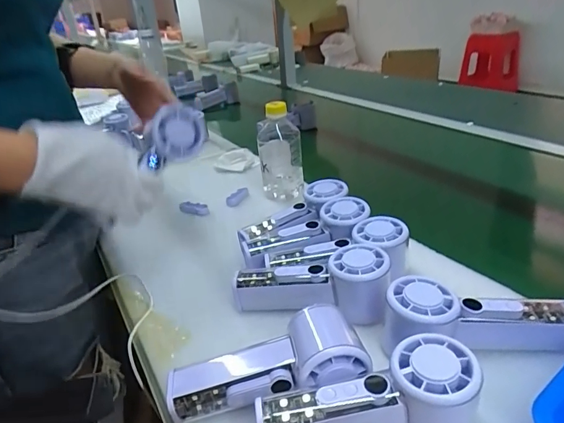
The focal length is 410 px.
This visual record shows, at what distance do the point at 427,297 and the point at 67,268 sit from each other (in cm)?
41.8

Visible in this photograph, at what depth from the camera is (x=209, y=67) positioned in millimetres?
2198

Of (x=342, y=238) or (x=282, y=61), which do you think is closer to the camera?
(x=342, y=238)

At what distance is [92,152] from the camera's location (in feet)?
1.26

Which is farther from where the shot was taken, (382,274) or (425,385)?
(382,274)

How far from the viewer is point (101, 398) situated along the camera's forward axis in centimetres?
27.5

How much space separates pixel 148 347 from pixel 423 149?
2.994 feet

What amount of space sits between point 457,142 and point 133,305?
3.183ft

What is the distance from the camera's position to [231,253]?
624 mm

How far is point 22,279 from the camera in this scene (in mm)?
466

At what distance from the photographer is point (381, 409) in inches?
10.91

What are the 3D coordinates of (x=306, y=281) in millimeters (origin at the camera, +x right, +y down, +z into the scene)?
(24, 68, 400)

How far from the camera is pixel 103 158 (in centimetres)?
38.4

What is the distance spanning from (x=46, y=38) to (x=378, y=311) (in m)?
0.54

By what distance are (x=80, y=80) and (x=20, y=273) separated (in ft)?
1.22

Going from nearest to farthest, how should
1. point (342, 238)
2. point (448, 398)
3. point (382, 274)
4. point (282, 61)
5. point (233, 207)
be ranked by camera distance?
point (448, 398), point (382, 274), point (342, 238), point (233, 207), point (282, 61)

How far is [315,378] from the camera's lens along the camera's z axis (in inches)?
11.94

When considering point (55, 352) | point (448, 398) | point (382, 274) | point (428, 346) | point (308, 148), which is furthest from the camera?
point (308, 148)

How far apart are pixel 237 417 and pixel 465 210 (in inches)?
32.60

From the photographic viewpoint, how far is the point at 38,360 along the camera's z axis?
0.50 meters

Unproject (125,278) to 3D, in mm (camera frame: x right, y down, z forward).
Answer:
(-187, 80, 492)

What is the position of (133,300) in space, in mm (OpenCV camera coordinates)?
(-163, 98, 452)

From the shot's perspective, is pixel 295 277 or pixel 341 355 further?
pixel 295 277
